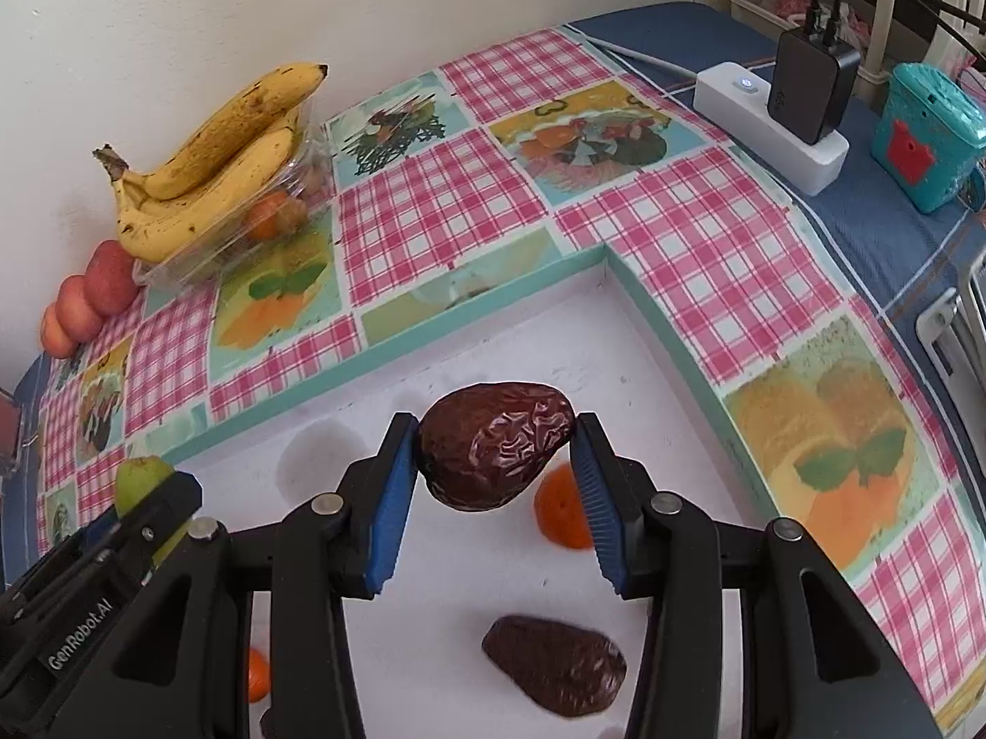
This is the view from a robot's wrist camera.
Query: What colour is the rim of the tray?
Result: The tray's rim is pale teal green.
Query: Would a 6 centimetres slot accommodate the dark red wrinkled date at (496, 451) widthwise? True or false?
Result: true
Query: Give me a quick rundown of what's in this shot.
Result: A black gripper holds a dark red wrinkled fruit over a white tray on a patterned tablecloth, with bananas and other fruit around it.
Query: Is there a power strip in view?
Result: Yes, there is.
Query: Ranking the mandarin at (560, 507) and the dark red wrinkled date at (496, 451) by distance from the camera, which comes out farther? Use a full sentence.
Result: Checking the mandarin at (560, 507) against the dark red wrinkled date at (496, 451), the farther from the camera turns out to be the mandarin.
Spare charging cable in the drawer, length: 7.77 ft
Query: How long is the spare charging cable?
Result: 7.77 ft
